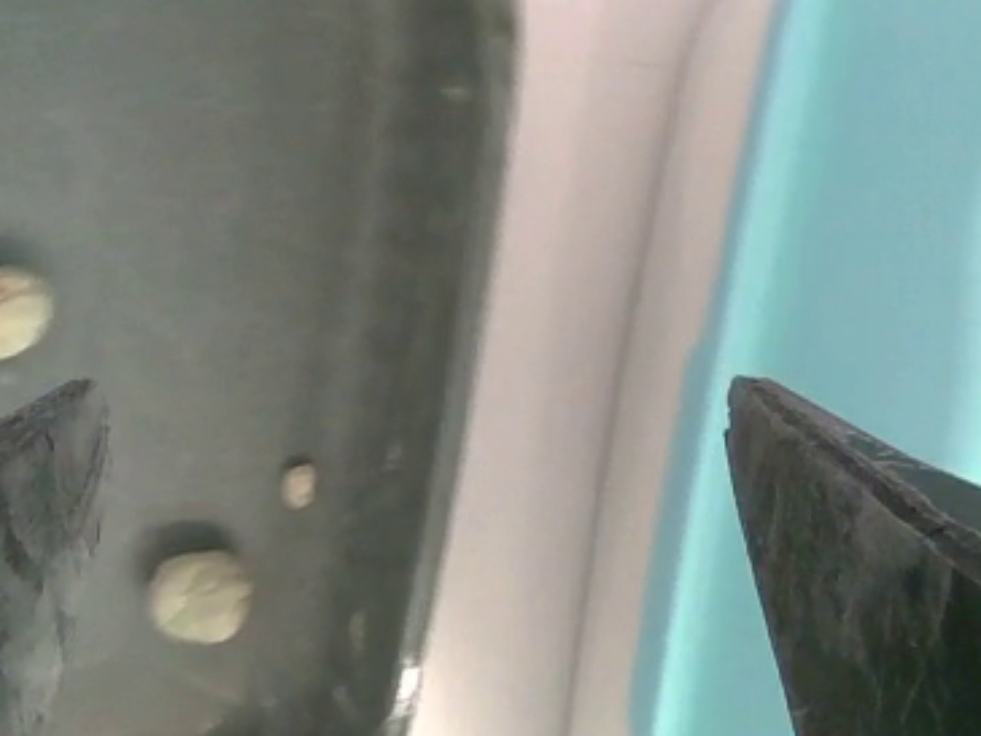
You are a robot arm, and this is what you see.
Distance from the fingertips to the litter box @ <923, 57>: 198 mm.
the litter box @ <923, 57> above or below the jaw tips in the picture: Above.
